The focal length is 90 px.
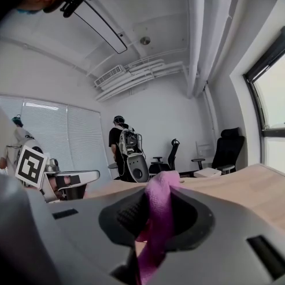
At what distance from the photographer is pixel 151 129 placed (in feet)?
7.712

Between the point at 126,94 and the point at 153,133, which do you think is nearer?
the point at 153,133

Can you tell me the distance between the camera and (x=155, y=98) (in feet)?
7.466

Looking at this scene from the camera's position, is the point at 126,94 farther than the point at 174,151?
Yes

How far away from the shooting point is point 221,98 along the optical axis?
109.0 centimetres

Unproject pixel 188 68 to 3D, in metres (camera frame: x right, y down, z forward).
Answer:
(0.995, -1.772, 1.513)

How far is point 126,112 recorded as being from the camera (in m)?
2.693

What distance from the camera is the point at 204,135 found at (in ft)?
5.726

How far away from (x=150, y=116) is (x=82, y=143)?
1966mm

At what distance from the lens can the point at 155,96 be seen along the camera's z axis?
2.274 meters

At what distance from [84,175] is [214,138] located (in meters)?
2.015

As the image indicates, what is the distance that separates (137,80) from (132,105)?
0.740 metres

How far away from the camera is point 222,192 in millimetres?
287

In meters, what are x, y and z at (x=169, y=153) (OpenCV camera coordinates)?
(0.679, 0.286, 2.163)

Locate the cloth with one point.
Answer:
(158, 226)

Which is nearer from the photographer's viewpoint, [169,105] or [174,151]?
[174,151]

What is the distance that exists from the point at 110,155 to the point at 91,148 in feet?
2.135

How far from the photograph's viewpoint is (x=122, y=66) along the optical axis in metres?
1.818
